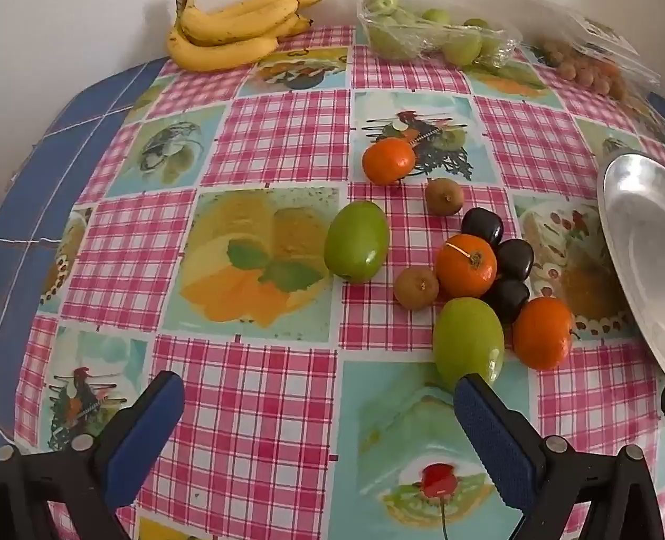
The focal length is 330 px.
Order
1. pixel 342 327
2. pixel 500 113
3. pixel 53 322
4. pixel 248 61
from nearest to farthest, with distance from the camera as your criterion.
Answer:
1. pixel 342 327
2. pixel 53 322
3. pixel 500 113
4. pixel 248 61

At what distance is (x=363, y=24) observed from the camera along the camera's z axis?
275 mm

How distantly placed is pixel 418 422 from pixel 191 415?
13.3cm

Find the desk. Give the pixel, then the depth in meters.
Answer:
[257,382], 0.177 meters

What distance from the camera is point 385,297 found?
0.193 metres

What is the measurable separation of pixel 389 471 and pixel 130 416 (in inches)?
5.29

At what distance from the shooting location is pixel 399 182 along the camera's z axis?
231 mm

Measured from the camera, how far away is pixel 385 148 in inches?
8.12

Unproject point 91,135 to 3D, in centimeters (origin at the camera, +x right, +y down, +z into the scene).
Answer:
(-33.7, -19.4, 33.4)

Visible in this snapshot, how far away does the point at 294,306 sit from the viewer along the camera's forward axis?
0.644 feet

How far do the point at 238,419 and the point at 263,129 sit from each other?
0.241 metres

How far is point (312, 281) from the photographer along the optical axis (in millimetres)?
203

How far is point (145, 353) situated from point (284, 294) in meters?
0.105

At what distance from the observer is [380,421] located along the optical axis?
0.161m

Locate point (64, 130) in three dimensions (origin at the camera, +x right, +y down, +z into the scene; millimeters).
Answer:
(-452, -245, 372)

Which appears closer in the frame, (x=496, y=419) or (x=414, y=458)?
(x=496, y=419)

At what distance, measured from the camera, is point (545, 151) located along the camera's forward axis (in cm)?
23.6

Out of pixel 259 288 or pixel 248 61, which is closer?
pixel 259 288
